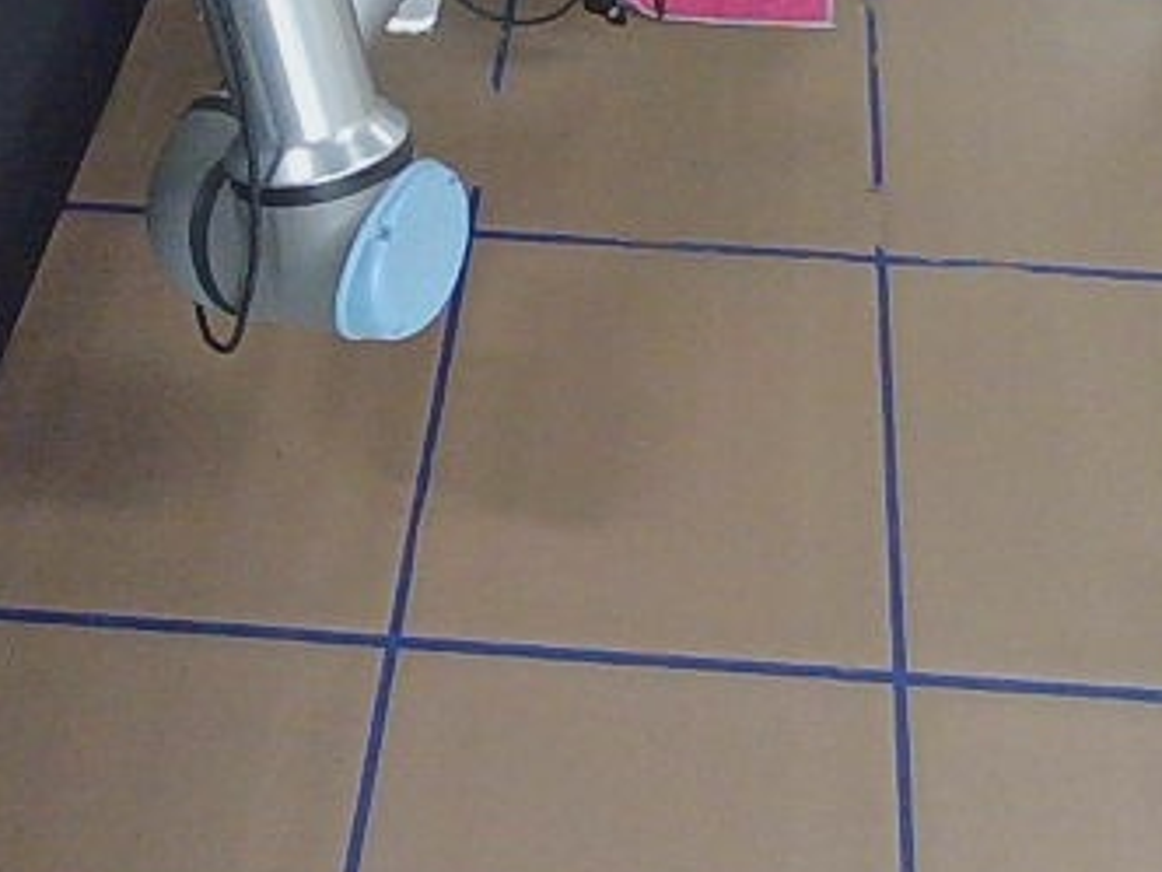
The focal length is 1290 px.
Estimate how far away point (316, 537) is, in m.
1.073
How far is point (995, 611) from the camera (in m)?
1.037
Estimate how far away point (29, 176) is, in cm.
139.5
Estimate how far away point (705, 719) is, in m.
0.990
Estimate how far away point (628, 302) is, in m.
1.211
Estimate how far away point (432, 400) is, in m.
1.151
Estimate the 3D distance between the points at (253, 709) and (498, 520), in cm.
23.8
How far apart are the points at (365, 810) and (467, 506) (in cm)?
25.0
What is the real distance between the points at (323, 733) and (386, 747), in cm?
5.0
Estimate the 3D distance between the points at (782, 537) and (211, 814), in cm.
48.5
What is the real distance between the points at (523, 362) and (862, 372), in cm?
30.7
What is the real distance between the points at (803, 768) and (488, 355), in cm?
44.7
